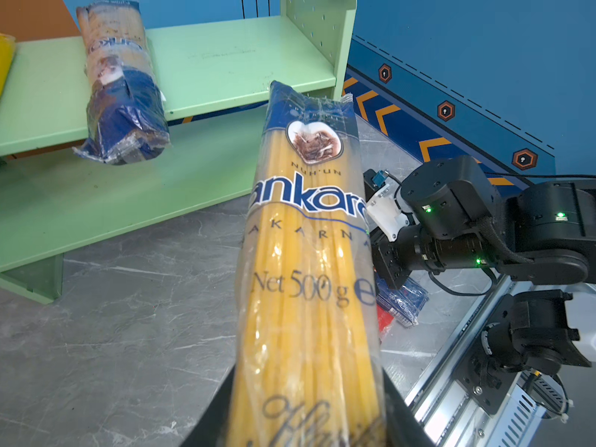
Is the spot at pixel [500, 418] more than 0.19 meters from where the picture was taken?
yes
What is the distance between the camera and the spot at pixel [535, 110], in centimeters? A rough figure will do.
I'd estimate 47 centimeters.
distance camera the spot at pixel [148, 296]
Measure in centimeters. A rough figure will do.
45 centimeters from the camera.
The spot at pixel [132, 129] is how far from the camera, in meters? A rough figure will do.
0.21 meters, roughly.
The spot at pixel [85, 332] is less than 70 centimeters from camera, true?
yes
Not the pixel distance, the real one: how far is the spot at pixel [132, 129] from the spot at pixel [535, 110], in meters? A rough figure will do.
It comes to 0.66 meters.
